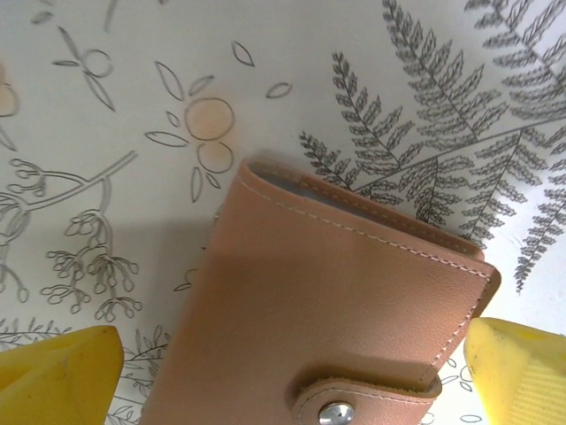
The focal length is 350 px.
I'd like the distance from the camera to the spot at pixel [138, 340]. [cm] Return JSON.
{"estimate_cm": 11}
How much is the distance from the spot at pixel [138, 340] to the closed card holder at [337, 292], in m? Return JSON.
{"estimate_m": 0.07}
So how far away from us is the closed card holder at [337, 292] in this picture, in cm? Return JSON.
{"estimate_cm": 8}
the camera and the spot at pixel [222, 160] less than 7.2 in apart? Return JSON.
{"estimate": true}
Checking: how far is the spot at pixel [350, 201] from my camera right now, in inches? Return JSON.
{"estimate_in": 4}
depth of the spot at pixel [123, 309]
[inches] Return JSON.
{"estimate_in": 4}
